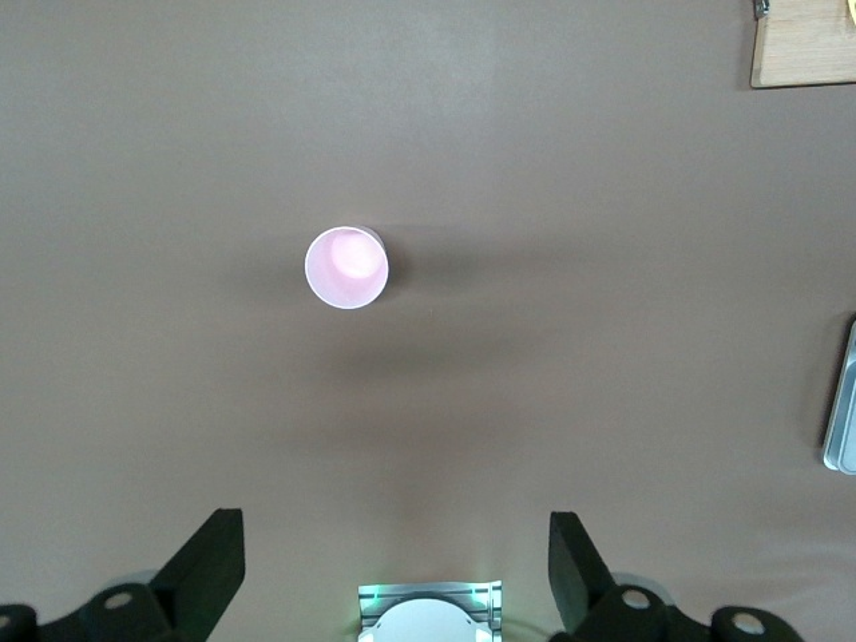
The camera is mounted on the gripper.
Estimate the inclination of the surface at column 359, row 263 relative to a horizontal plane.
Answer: 6°.
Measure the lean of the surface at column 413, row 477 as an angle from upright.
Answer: 90°.
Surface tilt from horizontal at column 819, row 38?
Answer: 2°.
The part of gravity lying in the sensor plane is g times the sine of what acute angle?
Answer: 18°.
